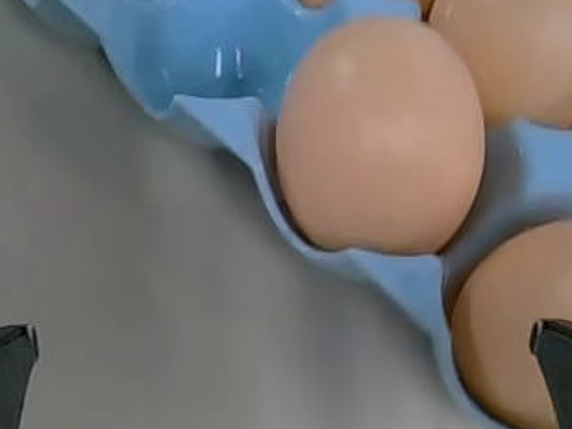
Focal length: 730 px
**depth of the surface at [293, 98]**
0.149 meters.

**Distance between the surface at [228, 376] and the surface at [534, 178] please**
0.075 meters.

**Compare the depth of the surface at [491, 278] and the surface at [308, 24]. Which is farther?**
The surface at [308, 24].

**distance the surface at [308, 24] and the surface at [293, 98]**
0.041 meters.

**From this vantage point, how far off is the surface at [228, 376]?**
0.151 meters.

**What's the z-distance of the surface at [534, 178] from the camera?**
0.155 meters.

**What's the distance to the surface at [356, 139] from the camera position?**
0.142 meters.

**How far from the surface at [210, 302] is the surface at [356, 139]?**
0.049 meters.

